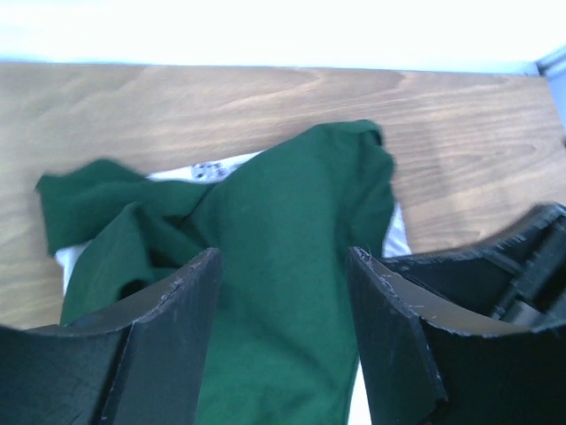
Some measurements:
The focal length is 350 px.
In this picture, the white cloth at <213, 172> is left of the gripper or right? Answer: left
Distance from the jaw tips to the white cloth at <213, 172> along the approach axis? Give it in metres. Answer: 0.079 m
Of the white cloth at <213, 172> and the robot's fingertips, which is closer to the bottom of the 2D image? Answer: the robot's fingertips
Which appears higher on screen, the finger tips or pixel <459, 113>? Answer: pixel <459, 113>
